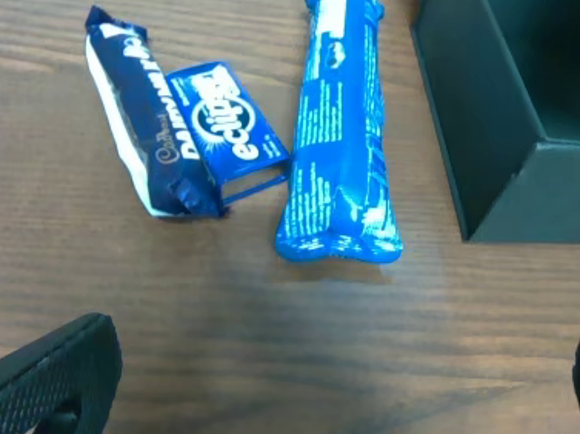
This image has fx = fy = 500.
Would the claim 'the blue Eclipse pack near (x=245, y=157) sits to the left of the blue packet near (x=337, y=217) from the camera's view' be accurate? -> yes
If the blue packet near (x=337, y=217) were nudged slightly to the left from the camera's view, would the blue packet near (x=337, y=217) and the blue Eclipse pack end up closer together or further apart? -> closer together
